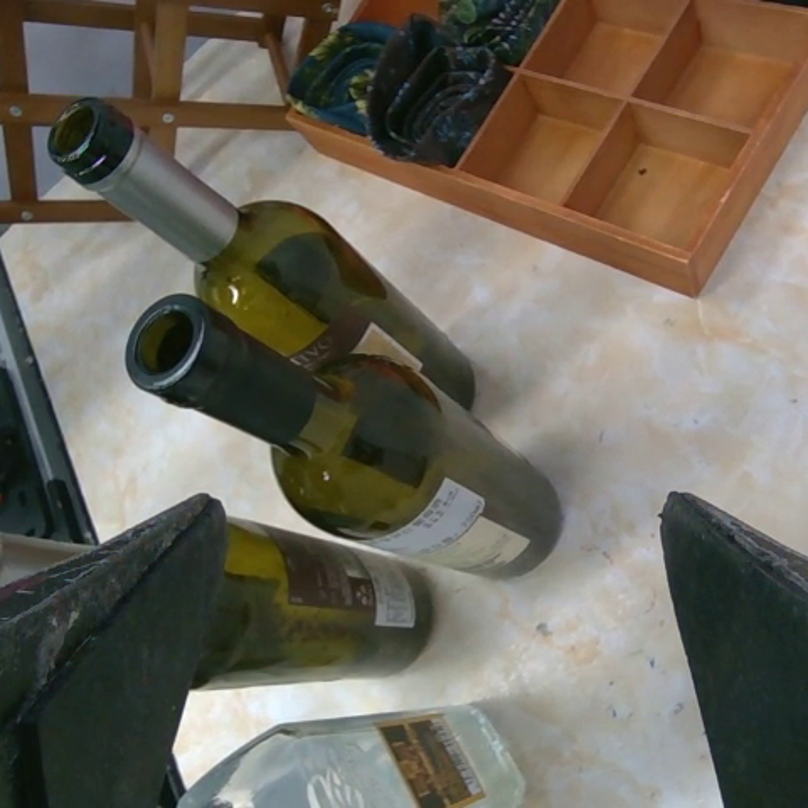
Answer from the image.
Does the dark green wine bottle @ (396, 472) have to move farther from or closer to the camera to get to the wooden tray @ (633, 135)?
Farther.
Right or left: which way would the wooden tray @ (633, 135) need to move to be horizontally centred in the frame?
Left.
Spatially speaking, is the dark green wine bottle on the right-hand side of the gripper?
No.
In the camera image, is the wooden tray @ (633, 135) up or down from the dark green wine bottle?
Up.
